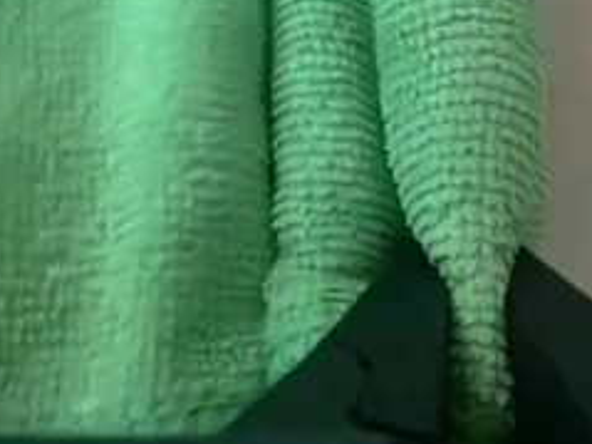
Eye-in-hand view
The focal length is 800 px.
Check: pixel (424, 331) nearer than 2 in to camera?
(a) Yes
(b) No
(b) No
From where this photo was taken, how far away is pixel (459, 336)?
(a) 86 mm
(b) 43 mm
(a) 86 mm
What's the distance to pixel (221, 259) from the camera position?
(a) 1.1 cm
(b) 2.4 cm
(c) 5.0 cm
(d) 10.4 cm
(d) 10.4 cm
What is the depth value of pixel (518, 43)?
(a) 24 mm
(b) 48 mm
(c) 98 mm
(c) 98 mm
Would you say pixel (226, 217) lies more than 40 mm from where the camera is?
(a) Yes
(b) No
(a) Yes
